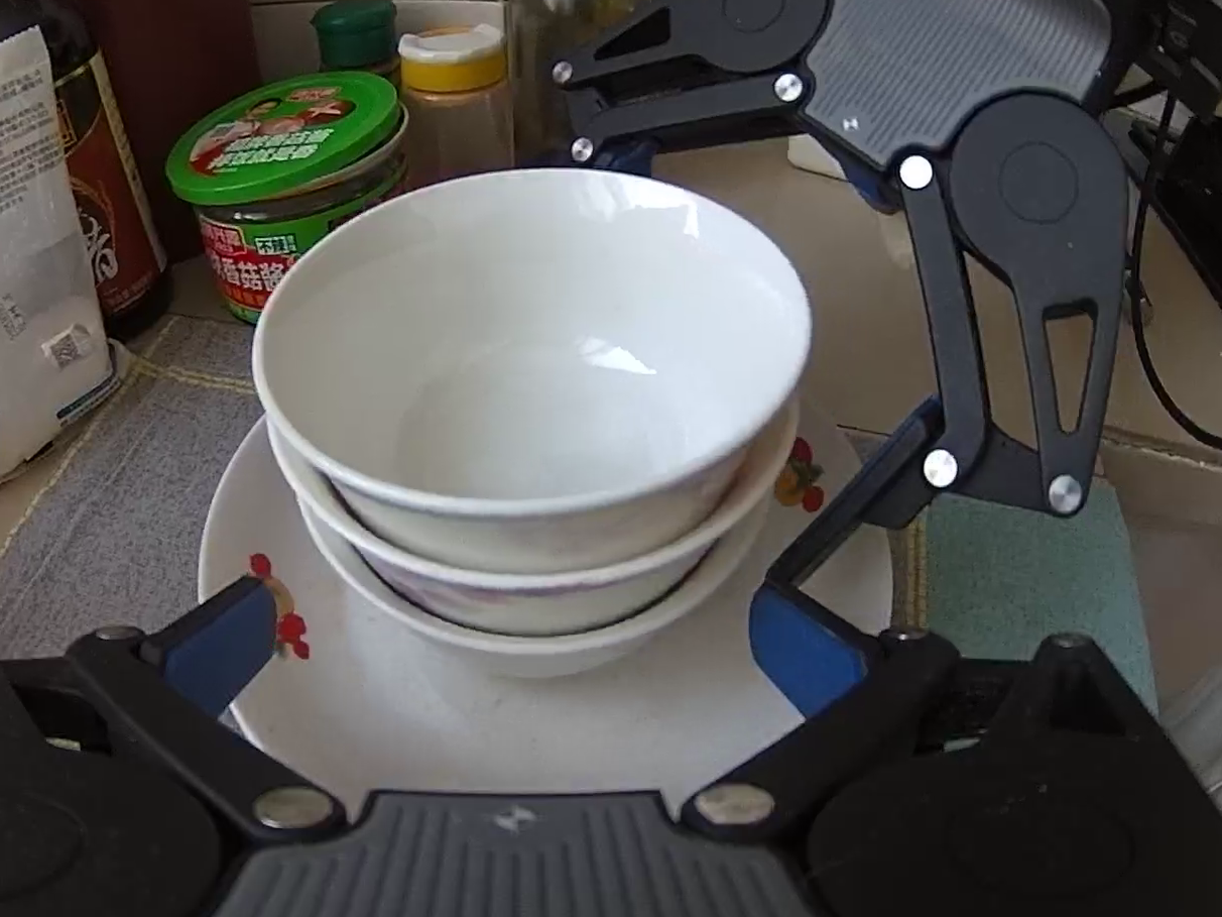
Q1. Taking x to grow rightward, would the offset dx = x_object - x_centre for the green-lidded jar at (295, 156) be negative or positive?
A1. Negative

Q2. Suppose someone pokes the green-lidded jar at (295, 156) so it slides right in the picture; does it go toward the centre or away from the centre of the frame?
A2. Toward the centre

